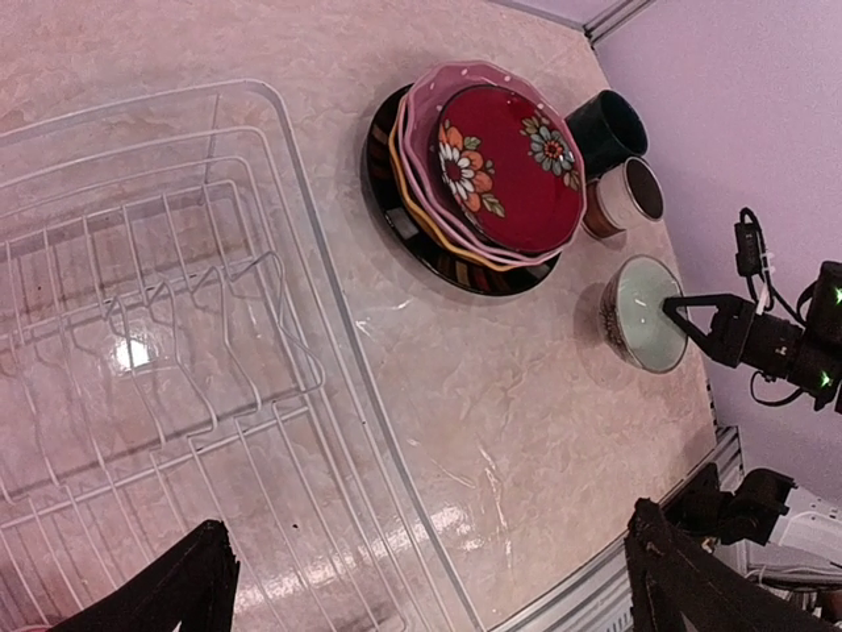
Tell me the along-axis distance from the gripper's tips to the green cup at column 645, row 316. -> About 339 millimetres.
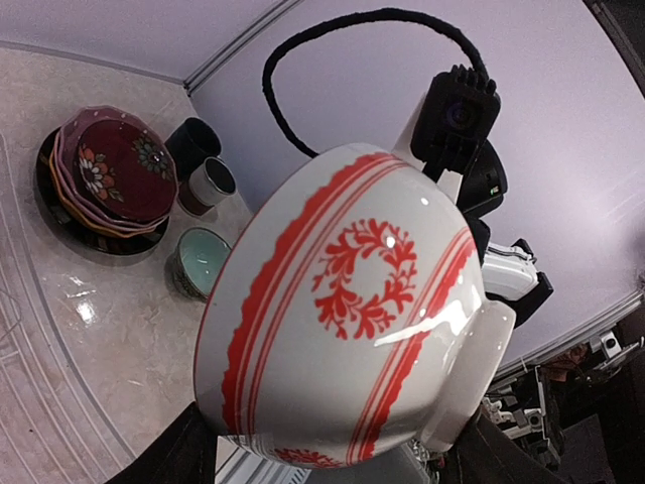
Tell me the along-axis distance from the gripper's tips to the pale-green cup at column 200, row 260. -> About 380 millimetres.
